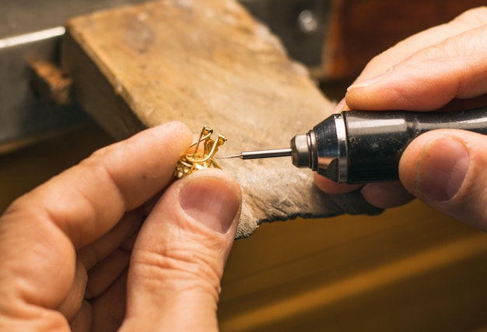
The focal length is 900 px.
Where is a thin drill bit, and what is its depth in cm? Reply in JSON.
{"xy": [261, 154], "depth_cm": 22.6}
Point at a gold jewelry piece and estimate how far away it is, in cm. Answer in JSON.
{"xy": [199, 155], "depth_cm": 22.9}
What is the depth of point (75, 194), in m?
0.21
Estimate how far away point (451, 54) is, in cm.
23.7
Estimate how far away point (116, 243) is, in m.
0.23
